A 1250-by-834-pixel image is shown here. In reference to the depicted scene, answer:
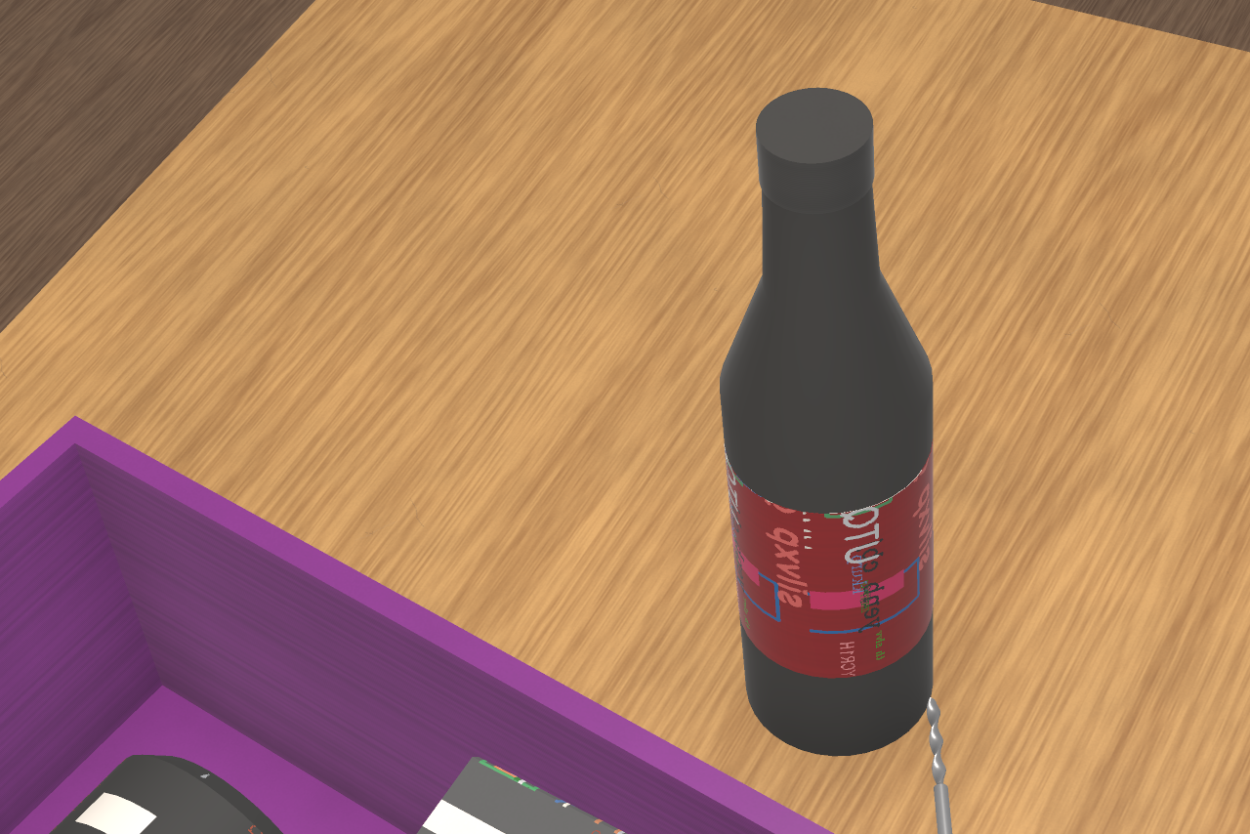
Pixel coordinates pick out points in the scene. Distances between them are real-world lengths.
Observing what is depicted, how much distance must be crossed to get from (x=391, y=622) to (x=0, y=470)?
27.5 centimetres

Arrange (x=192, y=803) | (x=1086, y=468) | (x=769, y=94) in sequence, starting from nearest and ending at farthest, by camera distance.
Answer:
(x=192, y=803) < (x=1086, y=468) < (x=769, y=94)

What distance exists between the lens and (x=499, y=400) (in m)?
0.91

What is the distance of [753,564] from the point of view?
73.8cm

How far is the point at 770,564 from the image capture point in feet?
2.40

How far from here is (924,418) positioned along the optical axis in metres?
0.70

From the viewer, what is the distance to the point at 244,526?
71.3cm

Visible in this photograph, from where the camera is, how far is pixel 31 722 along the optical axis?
77.8 centimetres

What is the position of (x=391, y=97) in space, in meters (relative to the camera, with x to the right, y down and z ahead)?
(-0.096, -0.132, 1.034)

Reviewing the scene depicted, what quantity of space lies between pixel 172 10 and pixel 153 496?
1.94 m

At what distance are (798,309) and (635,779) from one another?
0.13 metres

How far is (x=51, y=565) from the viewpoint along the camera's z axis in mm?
756

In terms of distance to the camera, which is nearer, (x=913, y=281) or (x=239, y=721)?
(x=239, y=721)

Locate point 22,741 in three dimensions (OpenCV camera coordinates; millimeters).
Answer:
(-186, 101, 778)

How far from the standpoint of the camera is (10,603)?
0.75 m

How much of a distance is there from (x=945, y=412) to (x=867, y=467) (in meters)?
0.20

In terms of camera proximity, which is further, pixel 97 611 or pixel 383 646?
pixel 97 611

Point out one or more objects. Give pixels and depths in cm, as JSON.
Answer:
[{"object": "bottle", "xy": [829, 449], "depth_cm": 68.6}]
